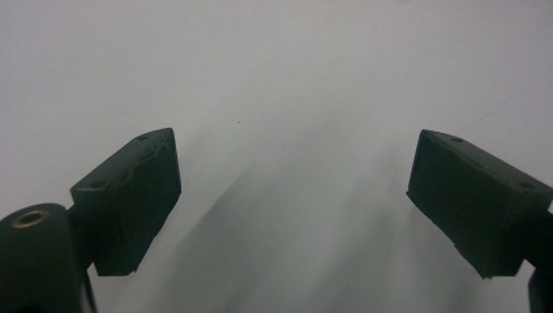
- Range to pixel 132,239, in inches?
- 2.7 in
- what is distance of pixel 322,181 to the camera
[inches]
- 4.6 in
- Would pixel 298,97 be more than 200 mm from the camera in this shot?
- nope
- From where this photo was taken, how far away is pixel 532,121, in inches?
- 5.0 in
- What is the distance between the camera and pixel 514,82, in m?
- 0.139 m
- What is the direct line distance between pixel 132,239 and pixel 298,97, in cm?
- 9.7 cm
